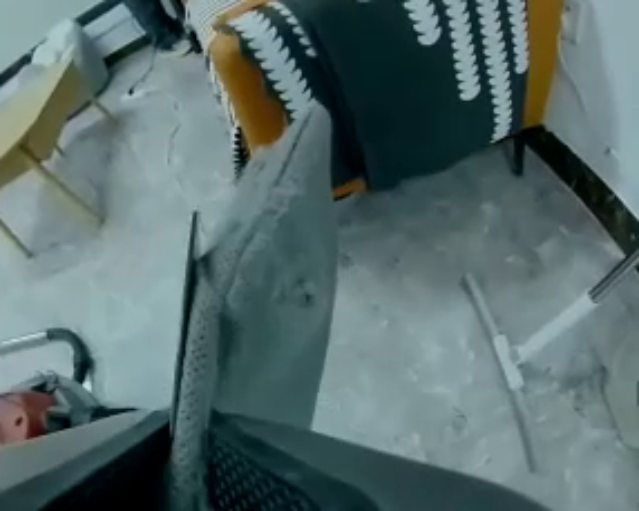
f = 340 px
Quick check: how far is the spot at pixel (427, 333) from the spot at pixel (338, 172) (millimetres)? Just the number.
374
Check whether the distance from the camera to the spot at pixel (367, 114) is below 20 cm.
No
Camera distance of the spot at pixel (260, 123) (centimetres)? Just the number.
55.5
